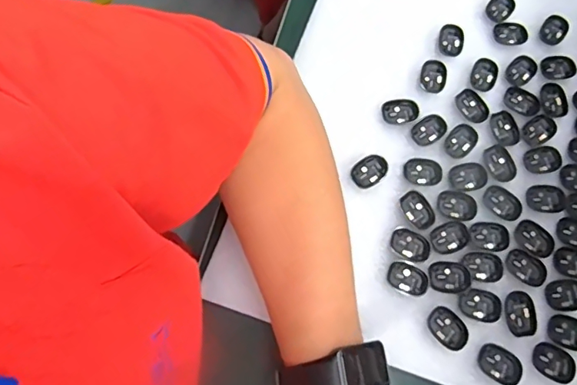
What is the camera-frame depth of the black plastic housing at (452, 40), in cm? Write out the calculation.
Opposite edges: (450, 24), (450, 56)
True size across the view ≈ 2.6 cm
Size in pixels = 56 − 24 = 32 px
Focal length ≈ 500 px
Distance = focal length × true size ÷ size in pixels = 500 × 2.6 ÷ 32 = 40.6 cm
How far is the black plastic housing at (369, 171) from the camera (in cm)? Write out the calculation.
Opposite edges: (354, 183), (384, 158)
True size across the view ≈ 2.8 cm
Size in pixels = √((384 − 354)² + (183 − 158)²) = 39 px
Distance = focal length × true size ÷ size in pixels = 500 × 2.8 ÷ 39 = 35.9 cm
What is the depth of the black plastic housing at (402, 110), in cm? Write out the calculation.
Opposite edges: (381, 111), (419, 111)
True size across the view ≈ 2.8 cm
Size in pixels = 419 − 381 = 38 px
Distance = focal length × true size ÷ size in pixels = 500 × 2.8 ÷ 38 = 36.8 cm
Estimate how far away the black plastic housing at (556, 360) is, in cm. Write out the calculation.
Opposite edges: (532, 352), (575, 373)
True size across the view ≈ 3.0 cm
Size in pixels = √((575 − 532)² + (373 − 352)²) = 48 px
Distance = focal length × true size ÷ size in pixels = 500 × 3.0 ÷ 48 = 31.2 cm
